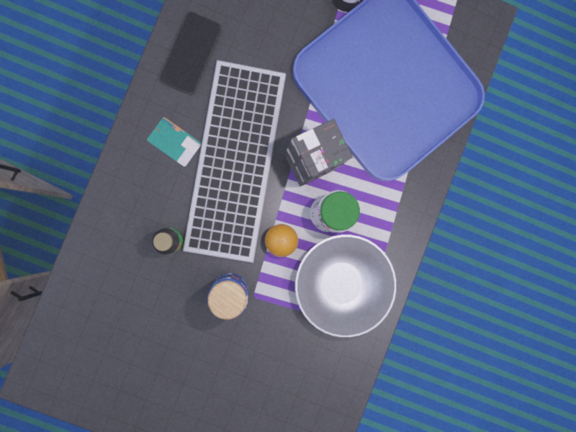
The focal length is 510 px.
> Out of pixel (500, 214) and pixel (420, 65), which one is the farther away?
pixel (500, 214)
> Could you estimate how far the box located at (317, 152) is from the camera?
773 mm
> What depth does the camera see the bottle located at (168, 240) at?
841 mm
